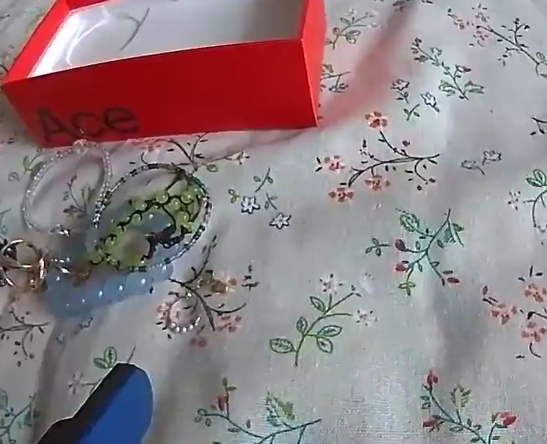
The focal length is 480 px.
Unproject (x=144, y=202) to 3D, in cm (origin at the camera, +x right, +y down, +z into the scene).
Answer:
(-6.2, -0.9, 22.5)

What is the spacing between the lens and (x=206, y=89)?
0.231m

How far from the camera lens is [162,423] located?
0.173m

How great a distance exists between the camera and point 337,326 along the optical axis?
0.190 m

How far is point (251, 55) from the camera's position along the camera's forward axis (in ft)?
0.689

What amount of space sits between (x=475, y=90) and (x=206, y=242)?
16.9 cm

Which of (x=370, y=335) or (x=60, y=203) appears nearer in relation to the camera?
(x=370, y=335)

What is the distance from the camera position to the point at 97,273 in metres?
0.219

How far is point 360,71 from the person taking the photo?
270 mm

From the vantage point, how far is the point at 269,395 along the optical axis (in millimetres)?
175

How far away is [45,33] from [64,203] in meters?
0.115

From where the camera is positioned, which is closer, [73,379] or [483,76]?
[73,379]

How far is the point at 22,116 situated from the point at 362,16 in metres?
0.225

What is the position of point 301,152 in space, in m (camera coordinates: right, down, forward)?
(0.013, -0.034, 0.233)

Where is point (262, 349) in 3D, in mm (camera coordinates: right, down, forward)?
(-5, 50, 187)

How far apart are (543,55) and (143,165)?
253 mm

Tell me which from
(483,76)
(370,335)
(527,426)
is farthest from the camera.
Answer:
(483,76)

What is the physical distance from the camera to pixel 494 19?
0.281m

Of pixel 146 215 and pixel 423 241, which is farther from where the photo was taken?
pixel 146 215

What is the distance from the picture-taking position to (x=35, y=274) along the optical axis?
235 mm

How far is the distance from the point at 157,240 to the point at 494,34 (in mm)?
242

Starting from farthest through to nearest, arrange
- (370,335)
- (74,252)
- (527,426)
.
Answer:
(74,252), (370,335), (527,426)

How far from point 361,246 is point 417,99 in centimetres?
8.9
